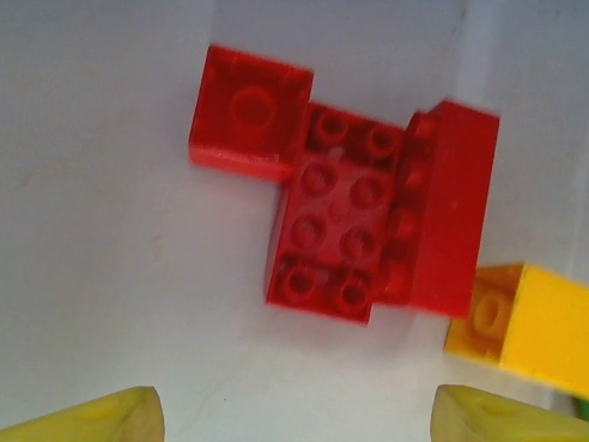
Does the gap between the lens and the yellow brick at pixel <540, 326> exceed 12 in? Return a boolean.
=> False
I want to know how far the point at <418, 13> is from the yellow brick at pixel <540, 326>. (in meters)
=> 0.120 m or so.
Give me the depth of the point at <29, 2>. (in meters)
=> About 0.150 m from the camera.
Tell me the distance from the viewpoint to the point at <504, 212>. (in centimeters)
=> About 17.6 cm.
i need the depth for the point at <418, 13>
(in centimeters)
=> The depth is 18.1 cm.
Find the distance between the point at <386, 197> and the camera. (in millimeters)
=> Around 143 mm.
